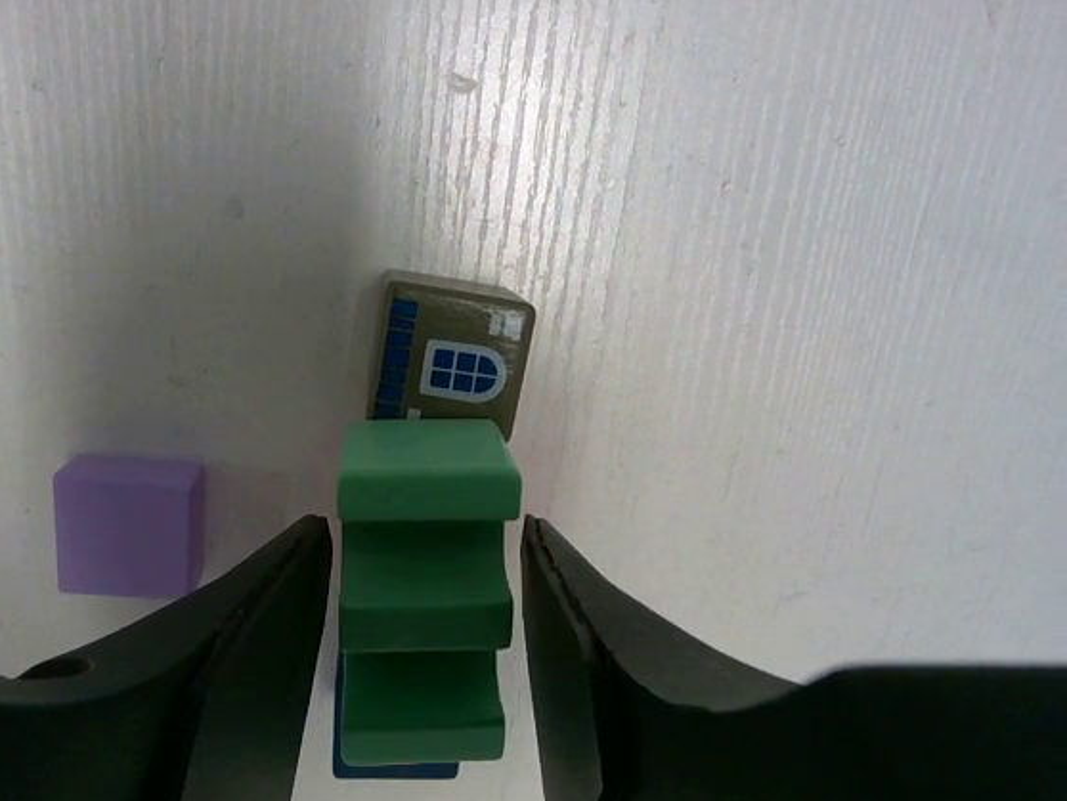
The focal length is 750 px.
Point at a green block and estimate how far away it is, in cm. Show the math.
Location: (406, 469)
Edge pixels: (341, 470), (517, 470)
Span in the image = 517 − 341 = 176 px
Real span ≈ 2.9 cm
Depth = focal length × real span / span in the image = 750 × 2.9 / 176 = 12.4 cm
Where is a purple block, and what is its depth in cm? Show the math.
Location: (130, 513)
Edge pixels: (56, 526), (201, 526)
Span in the image = 201 − 56 = 145 px
Real span ≈ 3.1 cm
Depth = focal length × real span / span in the image = 750 × 3.1 / 145 = 16.0 cm
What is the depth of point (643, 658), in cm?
8.0
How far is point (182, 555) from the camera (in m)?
0.170
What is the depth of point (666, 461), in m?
0.188
